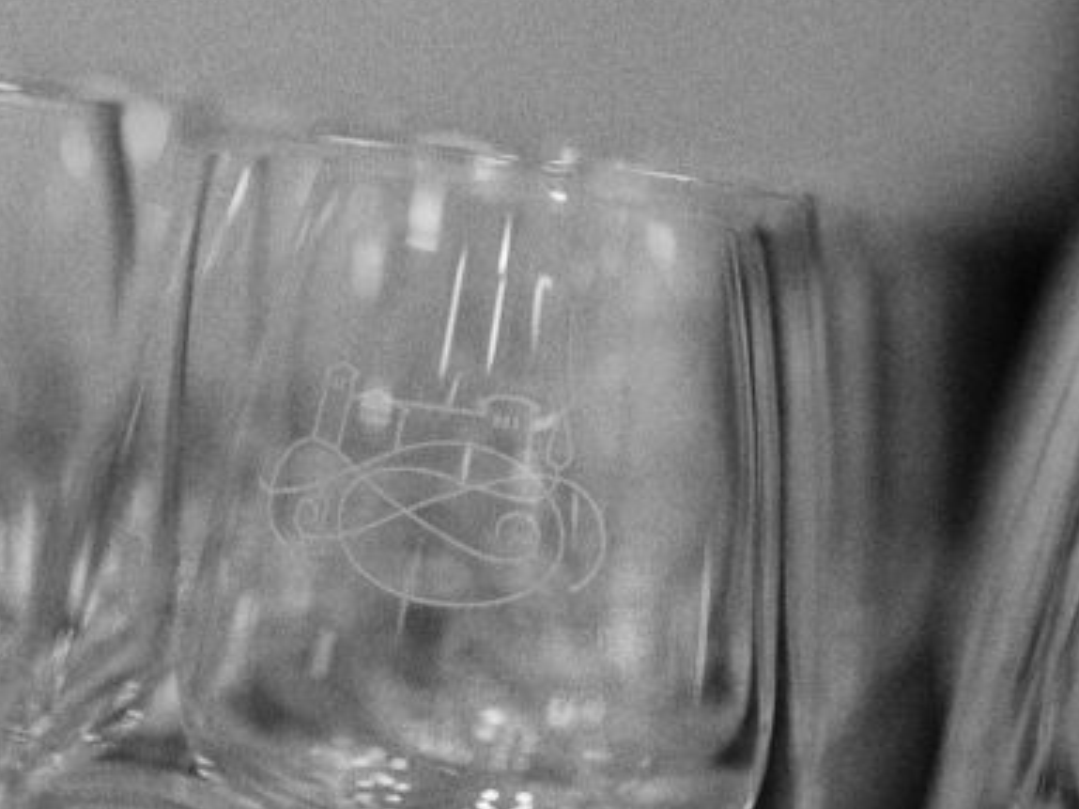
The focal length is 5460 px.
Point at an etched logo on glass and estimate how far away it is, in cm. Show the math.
Pixel: (438, 494)
Endpoints: (280, 458), (604, 531)
Size in pixels = √((604 - 280)² + (531 - 458)²) = 332 px
Real size ≈ 3.1 cm
Distance = focal length · real size / size in pixels = 5460 · 3.1 / 332 = 51.0 cm
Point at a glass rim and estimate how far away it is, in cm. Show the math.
Pixel: (485, 162)
Endpoints: (178, 128), (826, 207)
Size in pixels = √((826 - 178)² + (207 - 128)²) = 653 px
Real size ≈ 6.2 cm
Distance = focal length · real size / size in pixels = 5460 · 6.2 / 653 = 51.8 cm
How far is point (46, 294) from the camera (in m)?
0.650
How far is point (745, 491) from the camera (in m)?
0.529
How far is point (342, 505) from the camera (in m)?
0.510
